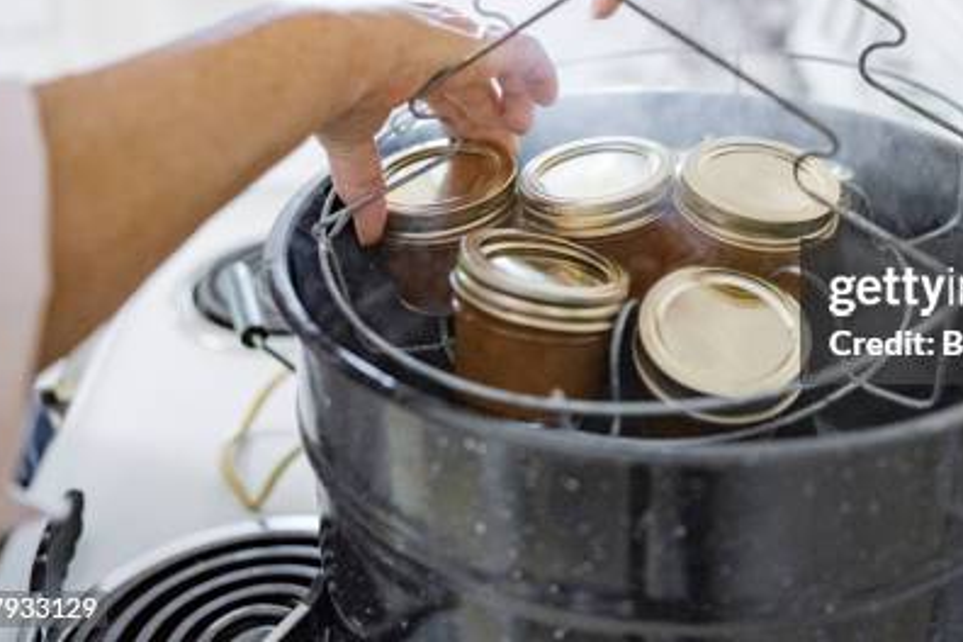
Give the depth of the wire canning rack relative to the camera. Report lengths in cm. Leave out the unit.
88.9

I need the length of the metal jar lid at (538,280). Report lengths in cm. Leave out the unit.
8.2

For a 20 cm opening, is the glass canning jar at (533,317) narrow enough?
Yes

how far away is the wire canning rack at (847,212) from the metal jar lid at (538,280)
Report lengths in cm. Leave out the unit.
15.8

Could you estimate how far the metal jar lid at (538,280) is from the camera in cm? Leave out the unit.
85.8

